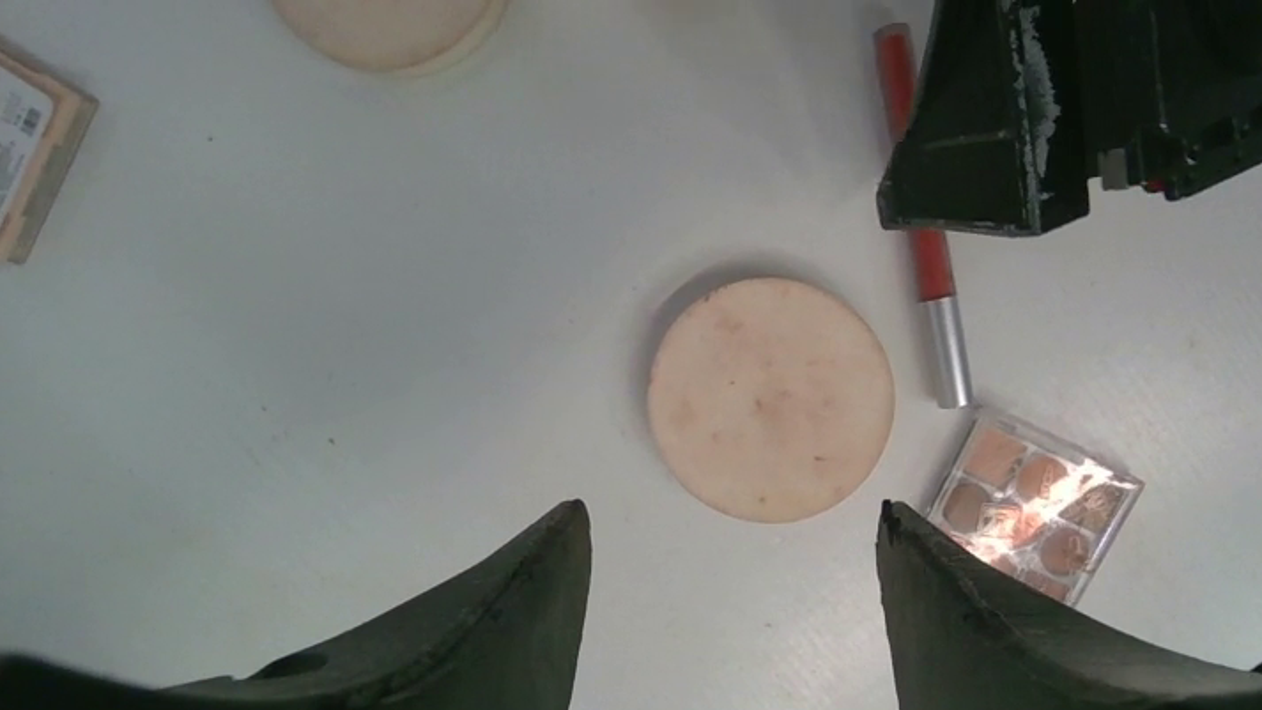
In the frame, which way do you look from the square compact to find the round powder disc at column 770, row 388: down or up?
[A] down
[B] up
Answer:
[B]
The square compact is where the round powder disc has to end up. Which way does it move, left or right?
[A] right
[B] left
Answer:
[A]
Would a finger opening of 5 cm be too small for the round powder disc?
[A] No
[B] Yes
Answer:
[B]
